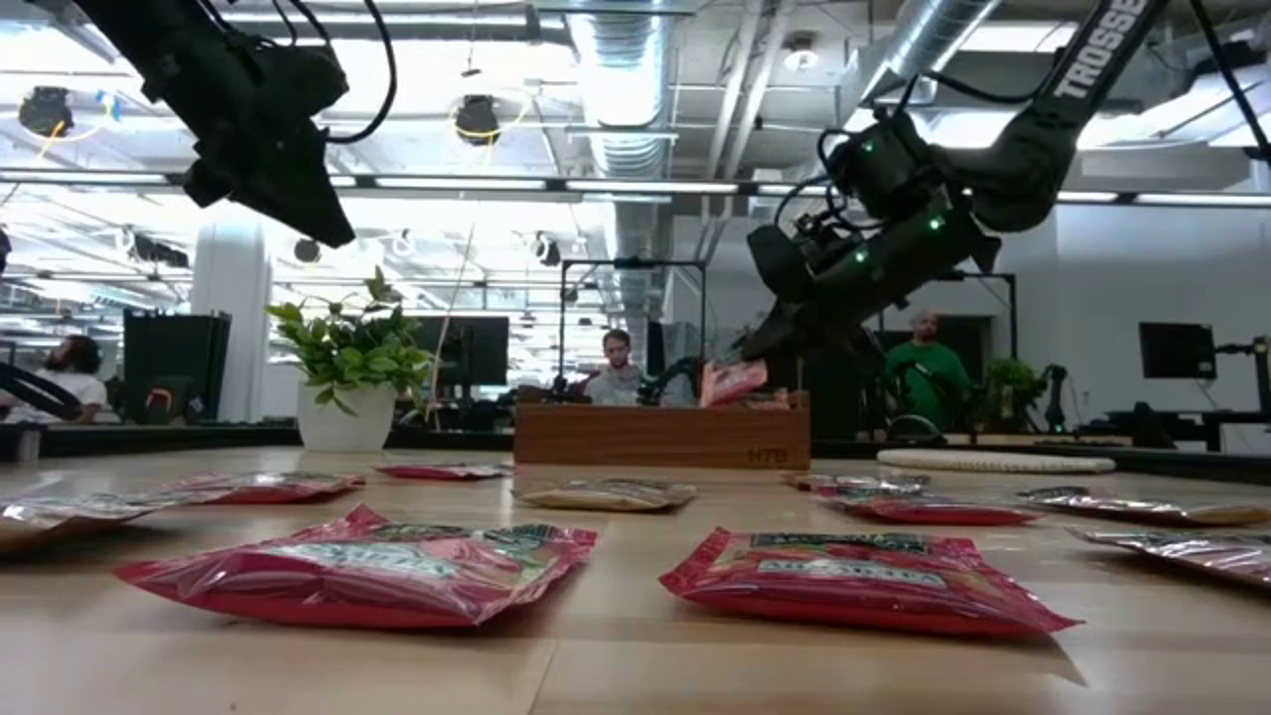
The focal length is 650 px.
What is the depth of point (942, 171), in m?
0.48
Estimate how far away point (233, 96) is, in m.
0.41
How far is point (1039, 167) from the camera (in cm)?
44.8
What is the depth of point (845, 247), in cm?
54.0
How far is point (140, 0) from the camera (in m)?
0.38
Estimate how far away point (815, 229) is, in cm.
55.0
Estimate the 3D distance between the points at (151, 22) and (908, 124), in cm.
52.6
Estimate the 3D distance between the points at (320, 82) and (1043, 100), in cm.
48.8
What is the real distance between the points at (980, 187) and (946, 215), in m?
0.03
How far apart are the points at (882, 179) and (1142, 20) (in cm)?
18.9
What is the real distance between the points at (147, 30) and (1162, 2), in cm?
65.8
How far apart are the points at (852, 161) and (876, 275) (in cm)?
9.9
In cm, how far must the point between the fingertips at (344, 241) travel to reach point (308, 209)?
3.9
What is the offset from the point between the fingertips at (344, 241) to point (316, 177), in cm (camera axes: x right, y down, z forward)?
-0.6, -3.9, -3.0
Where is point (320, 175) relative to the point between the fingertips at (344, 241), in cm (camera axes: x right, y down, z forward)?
-0.3, -4.0, -3.0
